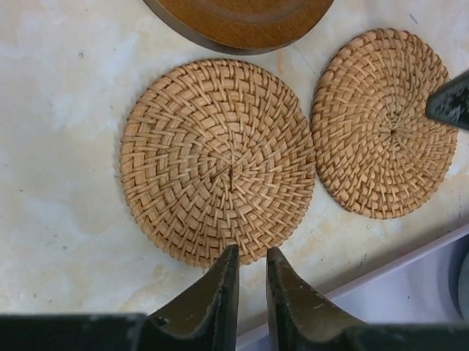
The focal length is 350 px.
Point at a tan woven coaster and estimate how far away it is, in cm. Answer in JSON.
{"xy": [383, 156], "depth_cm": 20.2}
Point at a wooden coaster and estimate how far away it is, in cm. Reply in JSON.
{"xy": [229, 23], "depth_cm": 15.5}
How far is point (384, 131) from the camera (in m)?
0.200
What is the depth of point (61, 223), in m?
0.148
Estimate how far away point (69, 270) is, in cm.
15.2
